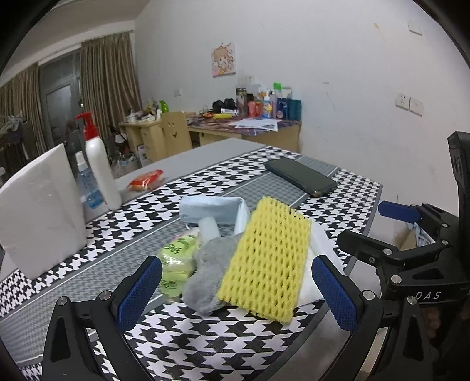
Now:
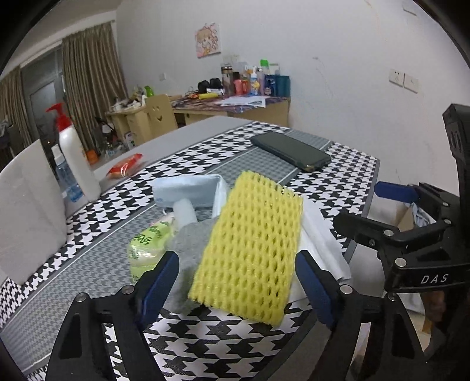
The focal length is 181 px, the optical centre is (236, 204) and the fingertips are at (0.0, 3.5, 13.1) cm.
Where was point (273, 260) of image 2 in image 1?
[286, 270]
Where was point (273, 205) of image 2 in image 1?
[287, 226]
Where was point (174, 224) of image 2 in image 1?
[199, 238]
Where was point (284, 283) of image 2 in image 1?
[294, 288]
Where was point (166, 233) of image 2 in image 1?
[193, 245]
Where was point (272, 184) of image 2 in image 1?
[286, 208]
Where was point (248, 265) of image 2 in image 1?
[266, 272]
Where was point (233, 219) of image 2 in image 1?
[255, 235]
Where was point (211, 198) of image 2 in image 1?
[233, 217]
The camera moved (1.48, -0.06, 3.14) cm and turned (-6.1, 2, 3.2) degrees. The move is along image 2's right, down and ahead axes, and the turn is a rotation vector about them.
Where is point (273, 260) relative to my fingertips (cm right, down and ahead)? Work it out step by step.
Same point in image 1: (286, 270)
Lens distortion: too large to triangulate
Depth by eye ≈ 12.1 cm
Right of the camera ≈ 2.6 cm
Down from the camera ≈ 4.0 cm
Offset = (right, down, depth) - fingertips = (2.6, 4.0, 12.1) - (0.0, 3.5, 13.1) = (2.6, 0.5, -1.0) cm
Between the fingers? maybe
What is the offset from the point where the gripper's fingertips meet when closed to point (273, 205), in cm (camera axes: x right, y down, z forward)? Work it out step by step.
Same point in image 1: (287, 226)
Lens distortion: small
Without the rotation = (287, 226) rotated by (6.1, -2, -3.2) degrees = (281, 204)
Disparity in x = 281 - 273 = 8 px, too small to triangulate
Depth by eye ≈ 14.3 cm
Right of the camera = (x - centre x) × depth / focal length = (273 - 236) × 14.3 / 181 = 2.9 cm
Down from the camera = (y - centre y) × depth / focal length = (205 - 204) × 14.3 / 181 = 0.1 cm
Offset = (right, down, depth) - fingertips = (2.9, 0.1, 14.3) - (0.0, 3.5, 13.1) = (2.9, -3.4, 1.2) cm
Between the fingers? no
